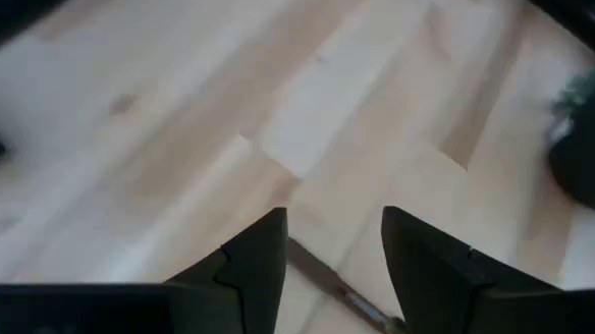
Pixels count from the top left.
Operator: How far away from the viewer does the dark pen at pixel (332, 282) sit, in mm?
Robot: 170
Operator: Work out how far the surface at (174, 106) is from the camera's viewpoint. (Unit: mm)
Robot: 180
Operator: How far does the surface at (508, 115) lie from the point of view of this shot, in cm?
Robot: 24.0
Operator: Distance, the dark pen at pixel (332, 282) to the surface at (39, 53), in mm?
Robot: 192
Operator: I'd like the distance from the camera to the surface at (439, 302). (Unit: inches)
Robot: 2.7
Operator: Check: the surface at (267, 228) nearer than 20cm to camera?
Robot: Yes
